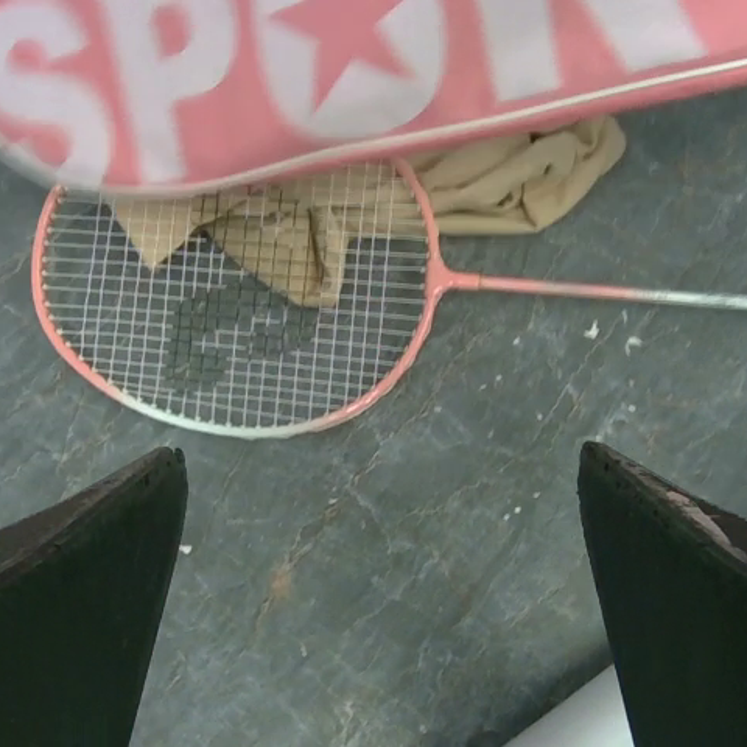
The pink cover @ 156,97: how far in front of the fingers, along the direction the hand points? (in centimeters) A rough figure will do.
25 centimeters forward.

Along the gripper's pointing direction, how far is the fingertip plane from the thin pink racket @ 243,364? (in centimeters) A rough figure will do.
Looks like 18 centimeters.

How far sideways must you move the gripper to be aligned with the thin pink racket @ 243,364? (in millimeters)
My estimate is 84 millimeters left.

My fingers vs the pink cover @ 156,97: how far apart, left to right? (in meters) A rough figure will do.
That's 0.12 meters left.

